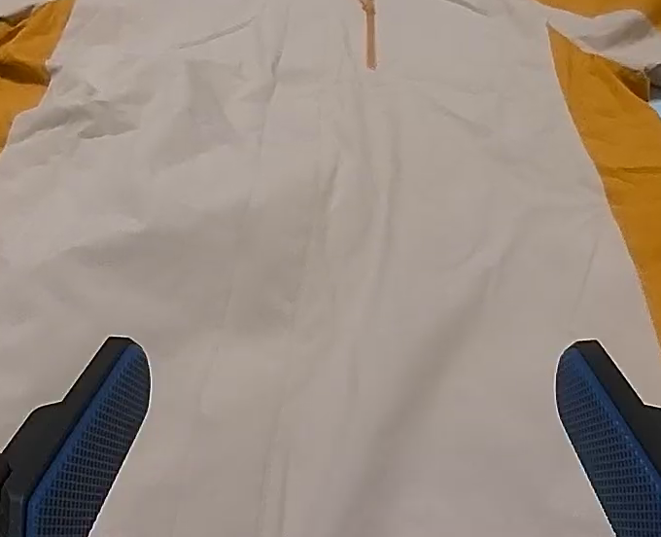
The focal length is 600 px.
Of the point at (x=591, y=180) and the point at (x=500, y=367), the one in front from the camera's view is the point at (x=500, y=367).
Judging by eye, the point at (x=288, y=98) is 420 millimetres from the camera.
Looking through the camera, the point at (x=336, y=220) is about 340 millimetres away.
Judging by eye, the point at (x=246, y=161) is 363 millimetres from the camera.
The z-distance from the camera to the point at (x=140, y=221) is 318 millimetres.
